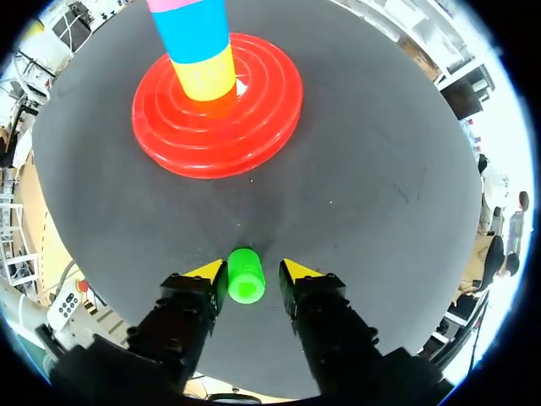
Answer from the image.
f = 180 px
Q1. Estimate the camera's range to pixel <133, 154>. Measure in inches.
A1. 5.7 in

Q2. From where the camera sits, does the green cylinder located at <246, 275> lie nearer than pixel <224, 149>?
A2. Yes

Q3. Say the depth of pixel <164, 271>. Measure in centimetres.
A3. 14.2 cm

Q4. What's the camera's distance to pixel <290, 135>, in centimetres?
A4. 15.3 cm

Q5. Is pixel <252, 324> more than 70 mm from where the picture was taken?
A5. Yes

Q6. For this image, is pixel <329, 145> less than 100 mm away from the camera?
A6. No

